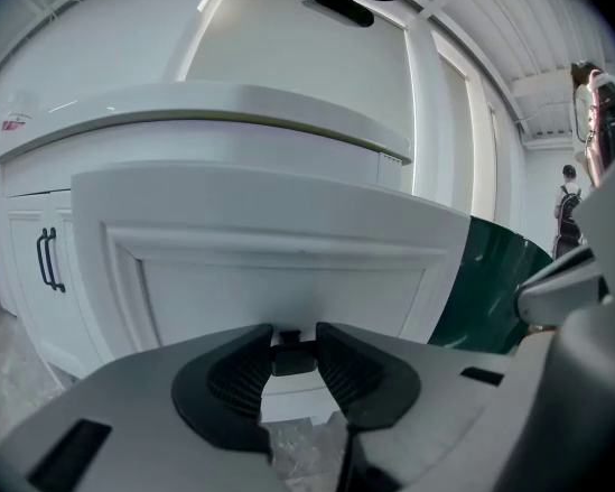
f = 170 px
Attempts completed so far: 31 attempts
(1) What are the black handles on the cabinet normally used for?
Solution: Pulling the cabinet doors open
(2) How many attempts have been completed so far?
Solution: So far, 31 attempts have been completed.
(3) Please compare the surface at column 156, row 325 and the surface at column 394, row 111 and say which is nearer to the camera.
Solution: The surface at column 156, row 325
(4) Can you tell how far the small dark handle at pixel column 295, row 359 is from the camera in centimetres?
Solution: 9.2 centimeters
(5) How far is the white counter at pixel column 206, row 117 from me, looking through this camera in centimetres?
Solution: 16.0 centimeters
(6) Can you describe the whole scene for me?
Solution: A gripper with dark fingers is in front of a white panel with a raised frame, with white cabinets and a white counter behind it. A dark green surface is to the right, and a person wearing a backpack stands in the background. The room has pale walls and a white ceiling.
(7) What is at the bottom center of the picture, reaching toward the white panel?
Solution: A gripper with dark fingers
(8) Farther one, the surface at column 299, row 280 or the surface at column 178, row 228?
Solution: The surface at column 299, row 280
